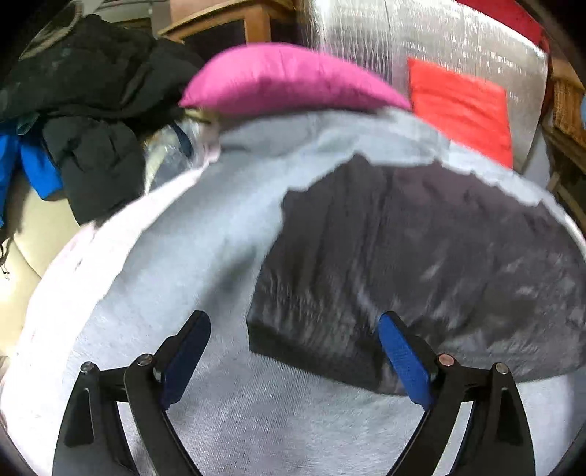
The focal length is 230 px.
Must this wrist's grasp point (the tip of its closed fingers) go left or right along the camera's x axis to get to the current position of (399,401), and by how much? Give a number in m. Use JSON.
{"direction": "right", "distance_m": 0.074}

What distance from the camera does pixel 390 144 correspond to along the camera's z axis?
13.32 inches

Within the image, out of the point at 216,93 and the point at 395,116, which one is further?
the point at 395,116

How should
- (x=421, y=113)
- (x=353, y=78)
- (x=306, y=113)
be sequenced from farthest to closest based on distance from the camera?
(x=421, y=113) > (x=306, y=113) > (x=353, y=78)

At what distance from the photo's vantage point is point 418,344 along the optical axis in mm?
75

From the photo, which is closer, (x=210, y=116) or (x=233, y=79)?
(x=233, y=79)

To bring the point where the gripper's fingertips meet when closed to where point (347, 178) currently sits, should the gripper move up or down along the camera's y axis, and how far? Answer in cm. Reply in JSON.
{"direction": "up", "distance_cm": 11.2}

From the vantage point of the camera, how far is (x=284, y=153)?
35.7 cm

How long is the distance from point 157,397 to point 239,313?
0.125m

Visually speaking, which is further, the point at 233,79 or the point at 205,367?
the point at 233,79

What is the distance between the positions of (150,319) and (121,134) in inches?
12.03

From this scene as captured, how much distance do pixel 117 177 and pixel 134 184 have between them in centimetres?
3.8

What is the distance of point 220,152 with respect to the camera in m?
0.398

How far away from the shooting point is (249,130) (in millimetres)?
360

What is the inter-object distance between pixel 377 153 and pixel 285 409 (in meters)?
0.375

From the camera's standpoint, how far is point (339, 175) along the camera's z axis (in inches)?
9.13

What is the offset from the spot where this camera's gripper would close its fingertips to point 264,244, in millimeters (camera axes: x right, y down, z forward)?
(-25, -42, 92)

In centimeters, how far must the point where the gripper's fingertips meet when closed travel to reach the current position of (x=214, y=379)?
8.0

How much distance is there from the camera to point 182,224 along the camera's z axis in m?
0.269

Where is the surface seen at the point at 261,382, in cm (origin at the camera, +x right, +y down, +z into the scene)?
(-2.0, 9.1, 13.7)

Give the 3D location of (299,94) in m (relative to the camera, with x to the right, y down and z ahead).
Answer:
(0.014, -0.252, 0.299)

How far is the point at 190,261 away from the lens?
0.218m

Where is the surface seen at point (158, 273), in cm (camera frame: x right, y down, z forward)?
(-14.2, 2.4, 21.5)

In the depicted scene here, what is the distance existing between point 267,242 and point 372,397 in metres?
0.167

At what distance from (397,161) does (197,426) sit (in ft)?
1.413

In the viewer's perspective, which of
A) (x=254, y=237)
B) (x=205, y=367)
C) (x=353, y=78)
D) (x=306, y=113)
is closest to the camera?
(x=205, y=367)

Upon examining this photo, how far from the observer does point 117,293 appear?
0.204 metres
